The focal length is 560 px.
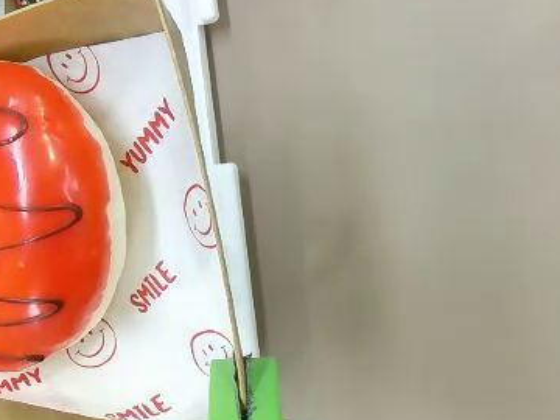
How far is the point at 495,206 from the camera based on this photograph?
0.356 m

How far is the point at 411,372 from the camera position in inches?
15.02

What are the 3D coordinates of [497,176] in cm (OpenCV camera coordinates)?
(14.4, -2.2, 35.3)

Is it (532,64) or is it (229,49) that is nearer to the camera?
(532,64)

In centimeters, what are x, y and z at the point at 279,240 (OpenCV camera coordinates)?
(0.0, 2.1, 39.7)

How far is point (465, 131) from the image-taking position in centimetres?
35.6

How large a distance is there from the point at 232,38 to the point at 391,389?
0.908 feet

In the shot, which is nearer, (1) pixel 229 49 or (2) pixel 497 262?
(2) pixel 497 262

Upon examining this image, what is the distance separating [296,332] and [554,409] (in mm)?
201

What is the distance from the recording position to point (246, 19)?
1.269 feet

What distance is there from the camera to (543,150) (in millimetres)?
343

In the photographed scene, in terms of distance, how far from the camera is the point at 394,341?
383 mm

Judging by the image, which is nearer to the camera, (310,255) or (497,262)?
(497,262)

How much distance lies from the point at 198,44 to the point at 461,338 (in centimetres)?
27.4

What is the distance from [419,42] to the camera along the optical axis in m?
0.357

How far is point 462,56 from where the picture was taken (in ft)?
1.150

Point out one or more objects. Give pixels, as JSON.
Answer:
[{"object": "cardboard box", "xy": [16, 416]}]

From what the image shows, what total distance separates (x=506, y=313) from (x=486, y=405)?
0.069 m
